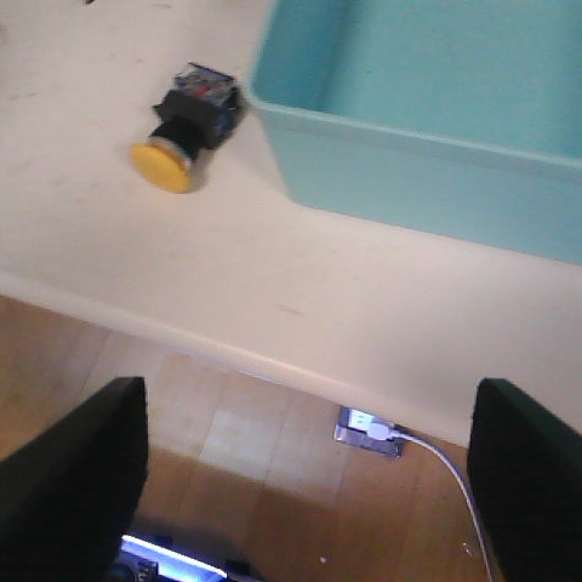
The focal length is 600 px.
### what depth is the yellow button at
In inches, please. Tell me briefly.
Roughly 13.7 inches from the viewpoint.

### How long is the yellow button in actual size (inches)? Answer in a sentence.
It's 1.5 inches long.

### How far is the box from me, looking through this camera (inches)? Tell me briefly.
14.6 inches, roughly.

